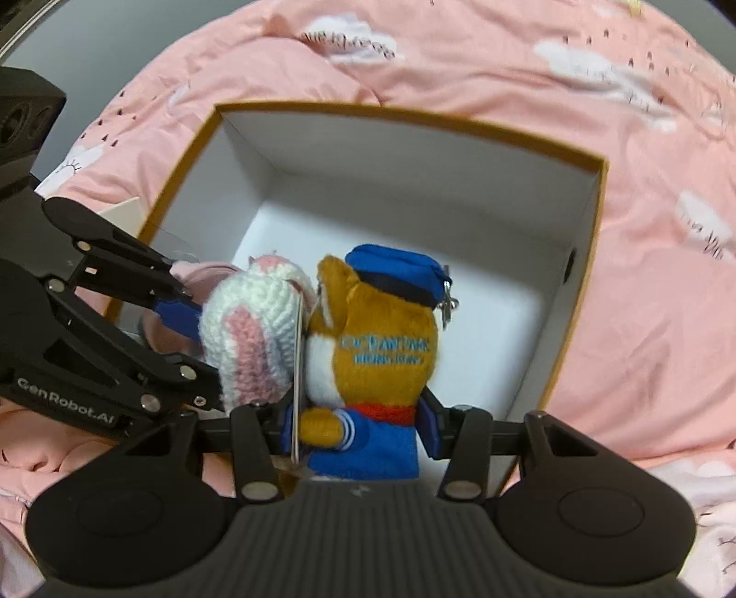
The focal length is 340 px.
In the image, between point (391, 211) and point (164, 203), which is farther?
point (391, 211)

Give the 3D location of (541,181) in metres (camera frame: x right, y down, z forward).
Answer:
(0.100, -0.072, 0.167)

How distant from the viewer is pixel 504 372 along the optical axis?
222 mm

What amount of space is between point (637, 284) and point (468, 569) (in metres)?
0.275

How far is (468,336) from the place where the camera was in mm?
237

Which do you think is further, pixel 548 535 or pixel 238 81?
pixel 238 81

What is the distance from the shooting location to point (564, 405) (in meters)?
0.192

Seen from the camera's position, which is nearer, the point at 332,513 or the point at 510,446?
the point at 332,513

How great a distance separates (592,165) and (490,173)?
0.225 ft

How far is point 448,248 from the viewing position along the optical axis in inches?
10.12

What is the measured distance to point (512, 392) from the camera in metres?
0.216

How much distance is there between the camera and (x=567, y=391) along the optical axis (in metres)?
0.196

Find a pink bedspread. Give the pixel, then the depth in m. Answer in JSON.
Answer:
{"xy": [552, 92], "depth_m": 0.272}

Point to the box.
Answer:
[594, 221]

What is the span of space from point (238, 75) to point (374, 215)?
212mm

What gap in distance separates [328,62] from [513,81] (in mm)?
200

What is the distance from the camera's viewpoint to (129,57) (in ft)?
2.501

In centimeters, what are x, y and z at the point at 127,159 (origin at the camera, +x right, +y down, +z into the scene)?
(-22.1, -14.0, 24.4)

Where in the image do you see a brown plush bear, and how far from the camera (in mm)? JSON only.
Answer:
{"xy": [382, 350], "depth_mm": 120}

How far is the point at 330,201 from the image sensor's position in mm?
294
